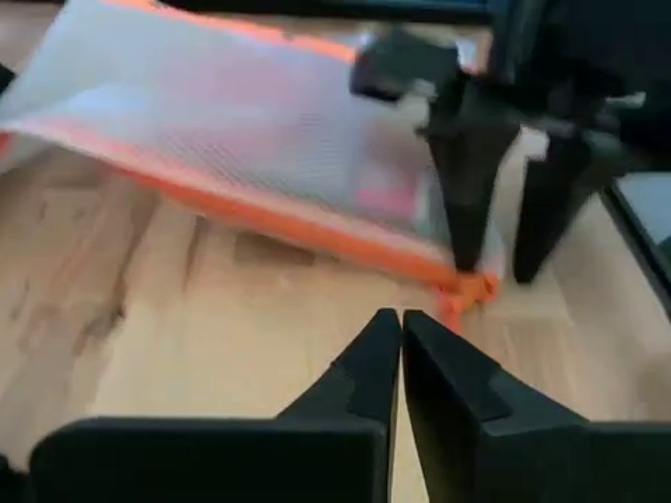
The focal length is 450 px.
From the camera's point of view, is pixel (625, 259) or pixel (355, 21) farther away?
Pixel (355, 21).
Report the depth value at pixel (551, 85).
199 mm.
How far is pixel (218, 320) from pixel (392, 192)?
115 mm.
What's the distance to pixel (218, 320) from the camera position?
222 mm.
If I drew a straight line from pixel (160, 309) to pixel (625, 259), how long would it be?
268 mm.
What's the straight distance from pixel (151, 248) over to pixel (551, 85)?
218 mm.
Need depth of pixel (160, 309) from the camera.
225 mm.
